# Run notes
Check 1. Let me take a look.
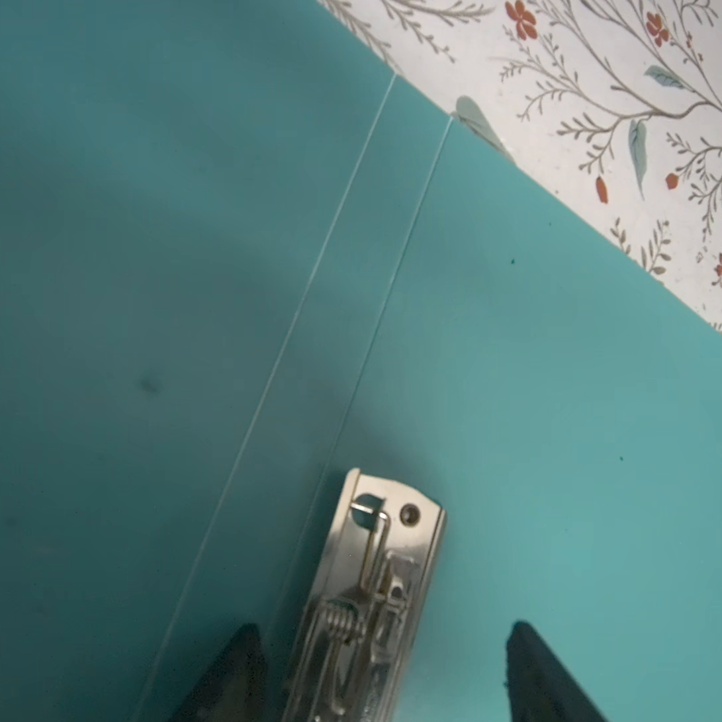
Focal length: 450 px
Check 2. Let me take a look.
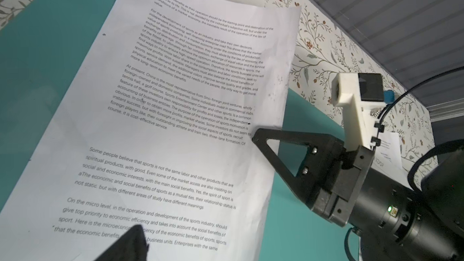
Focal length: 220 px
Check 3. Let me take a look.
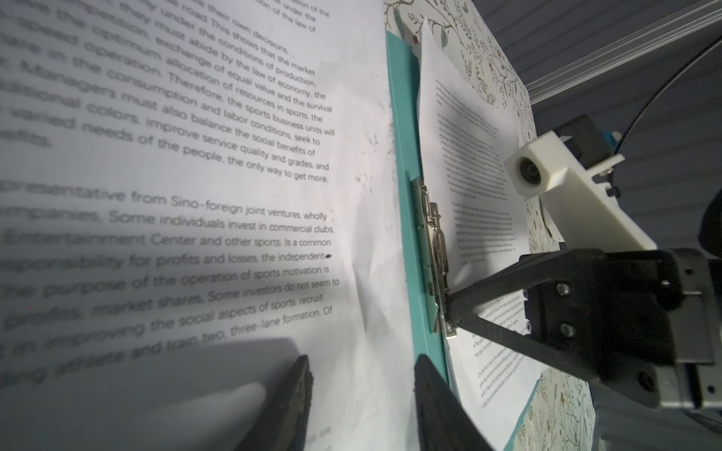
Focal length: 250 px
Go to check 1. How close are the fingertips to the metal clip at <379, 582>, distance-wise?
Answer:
13 millimeters
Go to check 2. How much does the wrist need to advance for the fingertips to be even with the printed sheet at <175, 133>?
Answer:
140 millimeters
